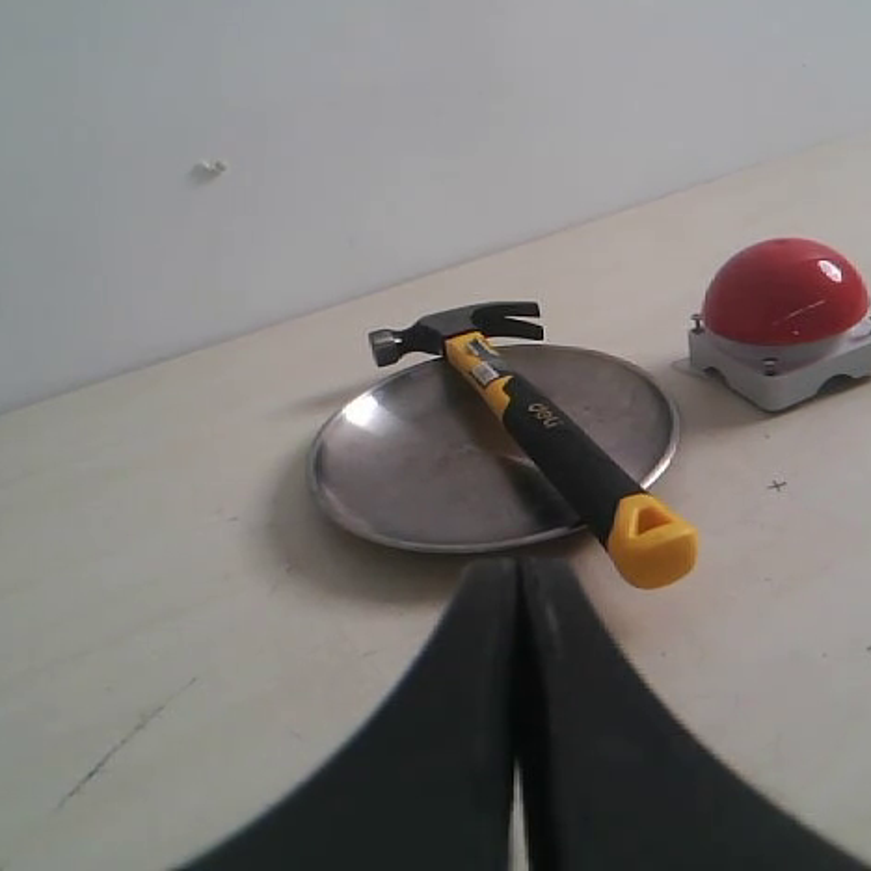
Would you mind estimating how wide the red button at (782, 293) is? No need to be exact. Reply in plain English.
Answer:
The true width of the red button at (782, 293) is 9 centimetres.
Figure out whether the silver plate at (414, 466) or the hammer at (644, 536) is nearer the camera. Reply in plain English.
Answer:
Between the hammer at (644, 536) and the silver plate at (414, 466), the one closer to the camera is the hammer.
